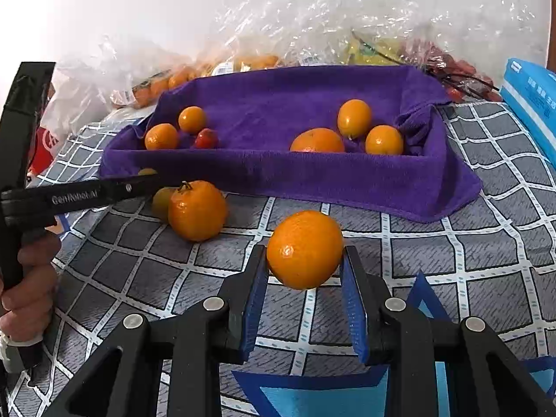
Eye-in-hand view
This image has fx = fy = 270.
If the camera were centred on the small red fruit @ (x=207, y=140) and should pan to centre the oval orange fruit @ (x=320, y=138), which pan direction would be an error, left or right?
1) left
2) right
1
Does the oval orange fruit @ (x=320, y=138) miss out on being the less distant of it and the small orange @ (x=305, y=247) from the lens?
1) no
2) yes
2
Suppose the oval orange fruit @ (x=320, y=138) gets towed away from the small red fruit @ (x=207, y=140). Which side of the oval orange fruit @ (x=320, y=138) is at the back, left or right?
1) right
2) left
2
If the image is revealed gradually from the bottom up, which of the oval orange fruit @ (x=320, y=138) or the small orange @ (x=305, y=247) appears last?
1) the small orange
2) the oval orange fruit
2
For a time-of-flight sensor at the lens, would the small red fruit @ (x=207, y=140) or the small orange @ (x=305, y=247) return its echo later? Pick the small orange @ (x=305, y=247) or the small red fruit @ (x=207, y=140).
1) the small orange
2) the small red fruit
2
